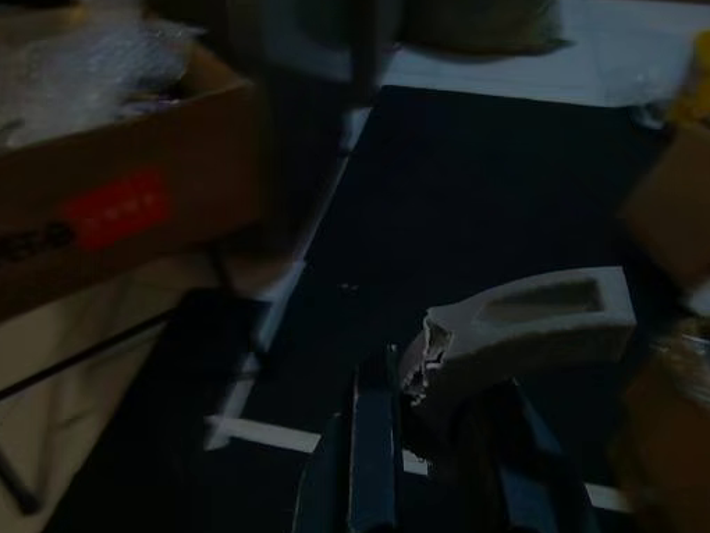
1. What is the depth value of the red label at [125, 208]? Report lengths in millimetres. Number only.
566
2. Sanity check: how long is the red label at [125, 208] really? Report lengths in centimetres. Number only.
9.3
